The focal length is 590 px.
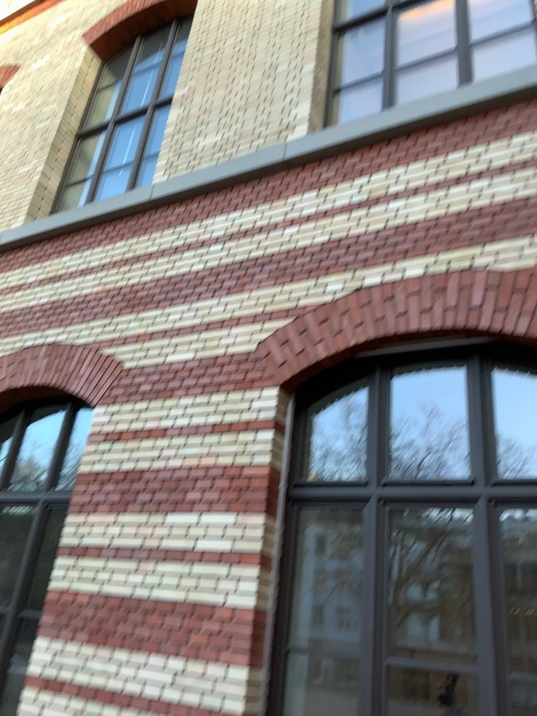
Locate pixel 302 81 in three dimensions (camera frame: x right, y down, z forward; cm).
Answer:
(27, -212, 466)

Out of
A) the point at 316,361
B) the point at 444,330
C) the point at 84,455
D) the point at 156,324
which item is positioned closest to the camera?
the point at 444,330

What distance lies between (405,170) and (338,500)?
222 centimetres

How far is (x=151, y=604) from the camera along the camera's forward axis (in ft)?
11.2

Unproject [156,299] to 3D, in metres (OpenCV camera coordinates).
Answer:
(-0.87, -0.40, 4.64)

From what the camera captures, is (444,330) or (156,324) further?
(156,324)

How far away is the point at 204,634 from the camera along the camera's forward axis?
3.19 m

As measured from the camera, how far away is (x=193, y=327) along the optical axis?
4293 millimetres

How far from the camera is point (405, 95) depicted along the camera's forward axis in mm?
4594

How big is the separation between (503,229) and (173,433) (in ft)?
7.84

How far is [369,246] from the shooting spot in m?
3.81

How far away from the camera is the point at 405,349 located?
356 centimetres

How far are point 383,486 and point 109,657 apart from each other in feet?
6.04

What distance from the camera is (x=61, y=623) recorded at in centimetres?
365

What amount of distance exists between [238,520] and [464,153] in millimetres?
2692

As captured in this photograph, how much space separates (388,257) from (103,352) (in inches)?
91.4

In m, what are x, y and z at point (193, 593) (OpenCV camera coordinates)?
(-0.42, 1.36, 3.33)

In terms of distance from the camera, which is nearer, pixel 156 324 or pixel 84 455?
pixel 84 455

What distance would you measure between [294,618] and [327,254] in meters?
2.25

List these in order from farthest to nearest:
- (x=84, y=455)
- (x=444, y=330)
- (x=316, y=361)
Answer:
(x=84, y=455)
(x=316, y=361)
(x=444, y=330)

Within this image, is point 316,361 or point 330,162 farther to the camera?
point 330,162

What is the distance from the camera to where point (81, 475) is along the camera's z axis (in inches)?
161

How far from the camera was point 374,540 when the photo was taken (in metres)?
3.18
